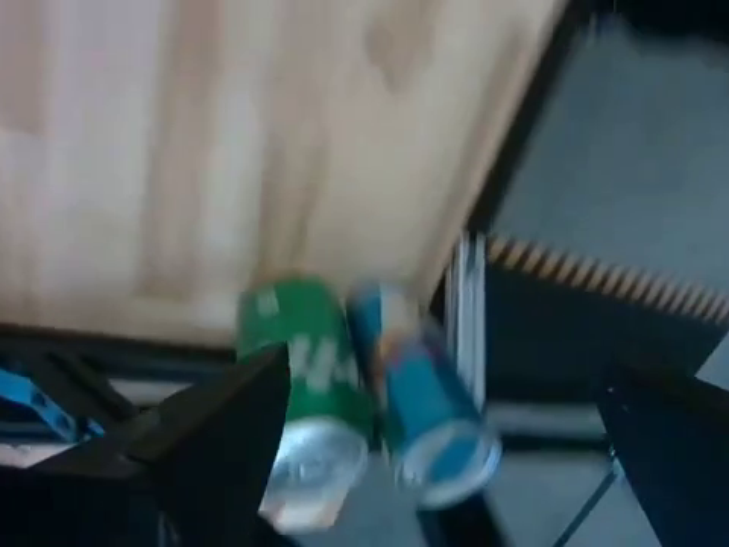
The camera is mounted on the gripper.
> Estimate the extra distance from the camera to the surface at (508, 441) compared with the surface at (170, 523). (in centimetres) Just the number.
38.2
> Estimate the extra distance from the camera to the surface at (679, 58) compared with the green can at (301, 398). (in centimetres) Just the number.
6.0
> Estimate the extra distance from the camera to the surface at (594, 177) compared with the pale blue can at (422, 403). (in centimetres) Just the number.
8.5
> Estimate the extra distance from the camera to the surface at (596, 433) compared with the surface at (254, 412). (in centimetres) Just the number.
38.2
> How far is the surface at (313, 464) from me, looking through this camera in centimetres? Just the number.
23.0
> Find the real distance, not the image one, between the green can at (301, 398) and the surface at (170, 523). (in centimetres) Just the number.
16.7
